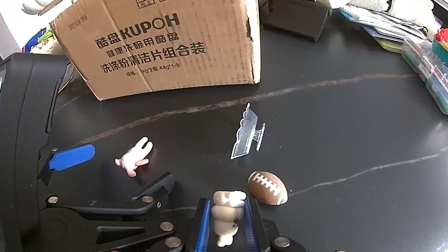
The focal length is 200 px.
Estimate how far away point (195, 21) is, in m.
0.14
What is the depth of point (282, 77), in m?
0.21
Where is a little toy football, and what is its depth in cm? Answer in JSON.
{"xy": [268, 187], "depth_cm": 12.9}
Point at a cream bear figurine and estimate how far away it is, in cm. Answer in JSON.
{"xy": [225, 215], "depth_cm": 11.1}
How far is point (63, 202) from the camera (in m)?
0.09
